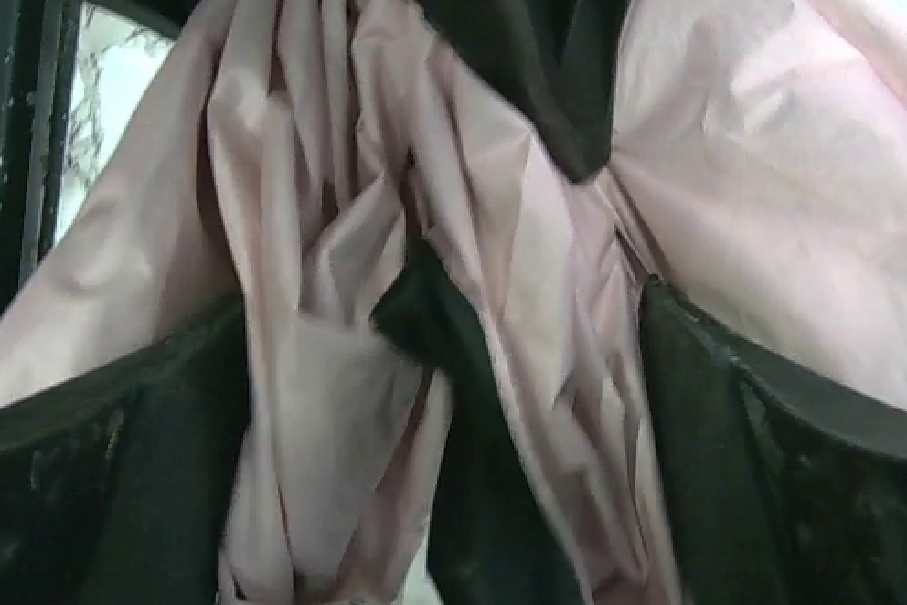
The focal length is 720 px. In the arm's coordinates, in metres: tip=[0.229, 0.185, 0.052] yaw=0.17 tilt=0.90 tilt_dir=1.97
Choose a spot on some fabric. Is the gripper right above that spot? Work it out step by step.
Fabric: at (820, 170)
Where the gripper would land: (456, 305)
Error right in the picture ≈ 0.070 m
Error up in the picture ≈ 0.026 m
Picture right, in the arm's axes = (cos(yaw), sin(yaw)) = (cos(0.17), sin(0.17)) = (0.986, 0.169)
Picture up, in the arm's axes = (-sin(yaw), cos(yaw)) = (-0.169, 0.986)
Move = error right × picture right + error up × picture up = 0.070 × (0.986, 0.169) + 0.026 × (-0.169, 0.986) = (0.065, 0.037) m
Goal = tip + move = (0.229, 0.185) + (0.065, 0.037) = (0.294, 0.222) m
Length of the move = √(0.065² + 0.037²) = 0.075 m
Lined up (within 0.02 m)? 0.075 ≥ 0.02, so no
